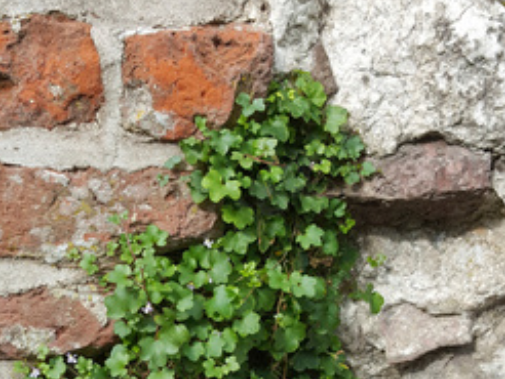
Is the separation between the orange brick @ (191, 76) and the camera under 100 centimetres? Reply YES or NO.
YES.
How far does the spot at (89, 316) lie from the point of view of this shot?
60.5 centimetres.
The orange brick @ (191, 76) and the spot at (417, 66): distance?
14.2 centimetres.
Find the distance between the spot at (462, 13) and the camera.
58.4 centimetres.
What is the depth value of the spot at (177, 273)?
59.9 centimetres.
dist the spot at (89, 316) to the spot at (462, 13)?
29.6 centimetres.
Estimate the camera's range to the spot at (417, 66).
59.6 centimetres.
